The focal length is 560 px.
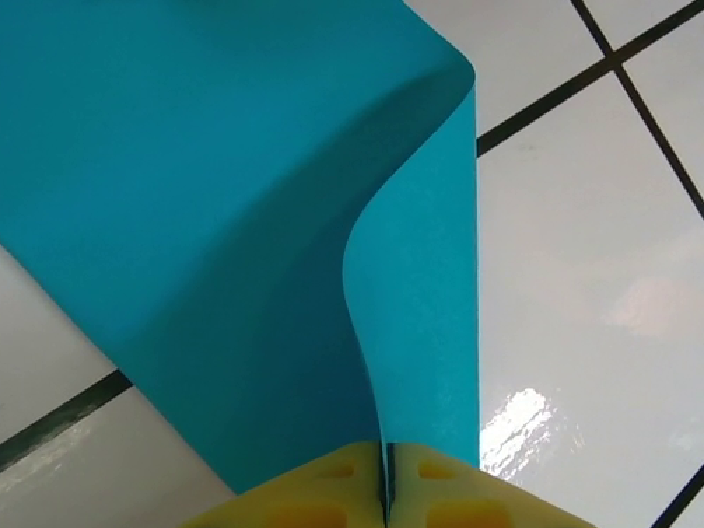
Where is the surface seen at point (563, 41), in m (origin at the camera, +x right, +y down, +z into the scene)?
(0.056, -0.058, 0.143)

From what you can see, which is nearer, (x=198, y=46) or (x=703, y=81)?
(x=198, y=46)

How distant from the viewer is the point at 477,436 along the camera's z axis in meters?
0.117

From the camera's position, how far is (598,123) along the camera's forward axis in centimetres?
14.2

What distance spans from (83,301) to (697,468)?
146mm

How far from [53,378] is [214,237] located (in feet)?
0.121

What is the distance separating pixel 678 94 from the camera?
0.152 m

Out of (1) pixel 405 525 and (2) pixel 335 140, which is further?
(2) pixel 335 140

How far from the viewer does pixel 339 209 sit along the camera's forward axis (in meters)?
0.115

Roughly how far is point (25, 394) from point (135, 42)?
6.7cm

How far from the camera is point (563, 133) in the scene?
0.453 feet

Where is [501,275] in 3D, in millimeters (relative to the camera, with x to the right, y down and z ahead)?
(35, 3, 126)

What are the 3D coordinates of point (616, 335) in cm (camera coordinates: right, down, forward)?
(6.5, 1.8, 13.3)

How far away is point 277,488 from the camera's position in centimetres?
7.5

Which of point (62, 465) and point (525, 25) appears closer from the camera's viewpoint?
point (62, 465)

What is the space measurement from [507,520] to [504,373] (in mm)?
58

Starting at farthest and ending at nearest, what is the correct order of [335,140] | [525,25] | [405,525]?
[525,25] → [335,140] → [405,525]

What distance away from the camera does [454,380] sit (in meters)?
0.114

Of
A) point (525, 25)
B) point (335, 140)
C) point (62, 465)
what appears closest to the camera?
point (62, 465)

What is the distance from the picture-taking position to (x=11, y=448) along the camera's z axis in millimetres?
94

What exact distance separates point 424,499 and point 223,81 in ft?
0.283

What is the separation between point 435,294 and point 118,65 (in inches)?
3.01

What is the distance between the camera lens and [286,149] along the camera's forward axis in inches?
4.49
